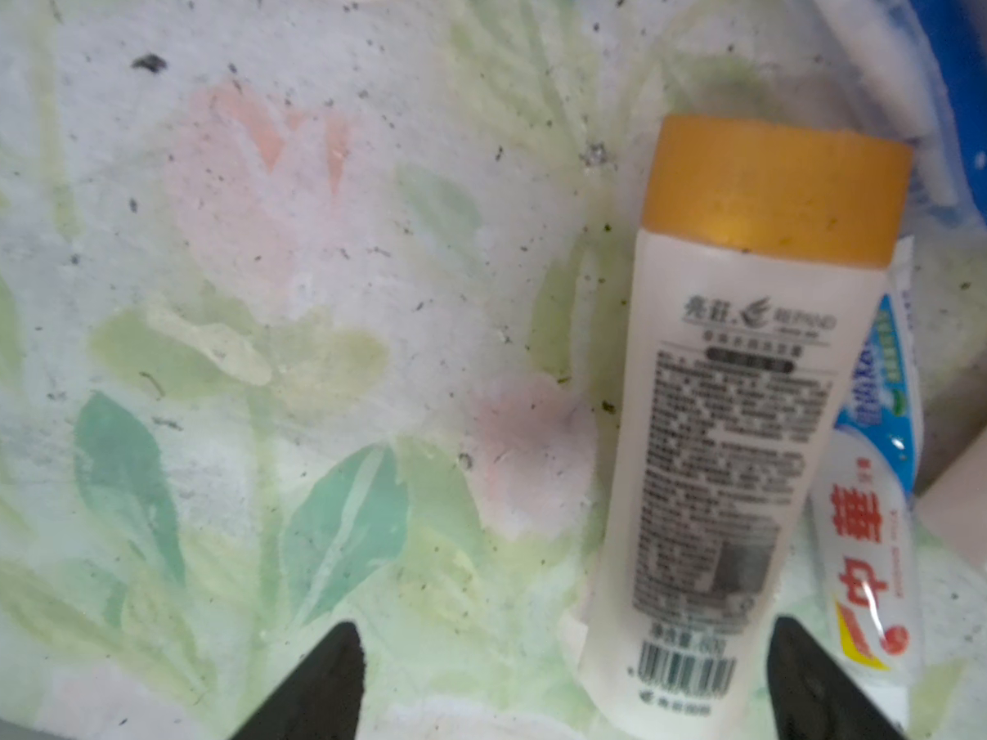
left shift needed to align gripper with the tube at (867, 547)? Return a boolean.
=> False
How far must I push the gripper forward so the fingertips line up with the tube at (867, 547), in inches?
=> 0.9
